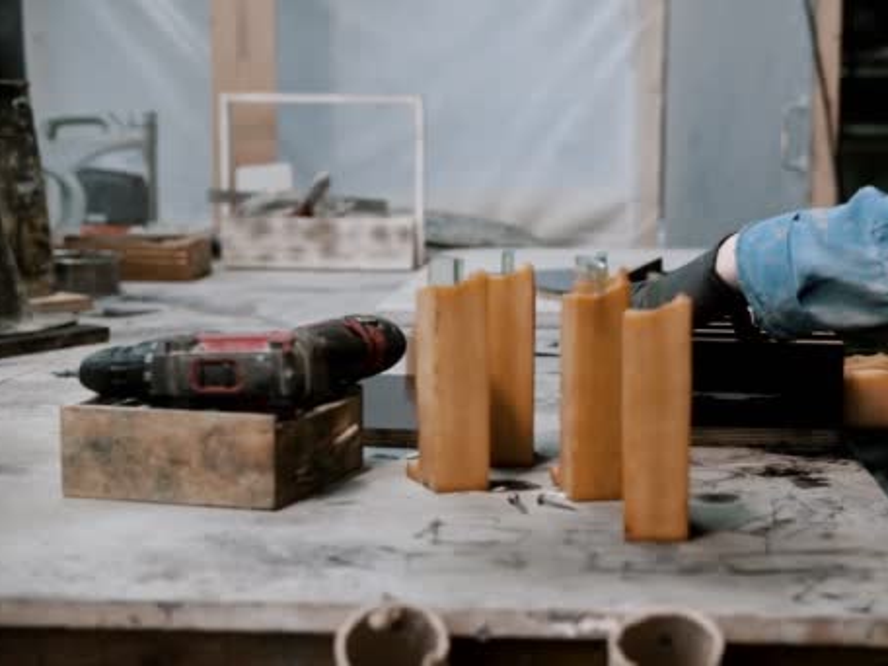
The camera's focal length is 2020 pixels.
Q1. what length is the cordless drill near (248,367)
A1. 0.20 m

Q2. real length of the wooden box near (205,452)?
A2. 0.18 m

Q3. How far away from the viewer does the cordless drill near (248,367) sit?
A3. 1.21 m

